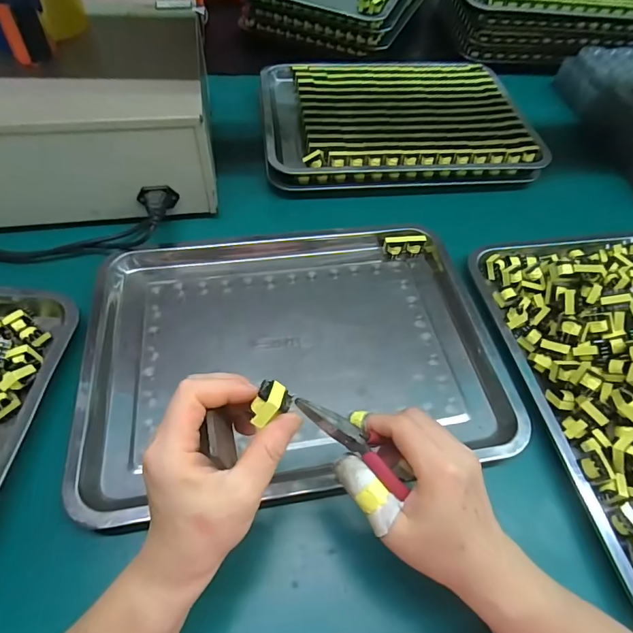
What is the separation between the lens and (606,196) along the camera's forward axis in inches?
23.41

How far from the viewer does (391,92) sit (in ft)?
2.082

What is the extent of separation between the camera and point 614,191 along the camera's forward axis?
59.2 cm

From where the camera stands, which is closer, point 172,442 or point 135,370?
point 172,442

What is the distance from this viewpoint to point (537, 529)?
1.122ft

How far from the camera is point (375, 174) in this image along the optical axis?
0.577 metres

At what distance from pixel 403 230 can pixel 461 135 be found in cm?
19.6

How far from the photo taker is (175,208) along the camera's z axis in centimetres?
50.6

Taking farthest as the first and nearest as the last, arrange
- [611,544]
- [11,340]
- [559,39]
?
[559,39] → [11,340] → [611,544]

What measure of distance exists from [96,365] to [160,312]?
85 millimetres

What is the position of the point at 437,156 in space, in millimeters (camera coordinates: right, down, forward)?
(161, -214, 558)

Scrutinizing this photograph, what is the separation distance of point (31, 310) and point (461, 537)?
1.453 feet

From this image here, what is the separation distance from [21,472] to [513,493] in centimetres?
40.4

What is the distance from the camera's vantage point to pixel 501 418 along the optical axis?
1.268ft

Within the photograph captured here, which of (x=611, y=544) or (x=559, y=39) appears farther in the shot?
(x=559, y=39)

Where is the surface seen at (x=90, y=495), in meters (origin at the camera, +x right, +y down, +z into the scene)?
(-0.176, 0.140, 0.326)

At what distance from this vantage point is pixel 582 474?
13.74 inches

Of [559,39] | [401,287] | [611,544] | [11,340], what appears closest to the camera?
[611,544]

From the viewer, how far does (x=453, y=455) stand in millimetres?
257

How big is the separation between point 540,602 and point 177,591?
0.207 metres

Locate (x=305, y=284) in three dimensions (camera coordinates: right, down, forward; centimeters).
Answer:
(-1.3, -3.7, 48.1)

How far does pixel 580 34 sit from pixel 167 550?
102.5cm
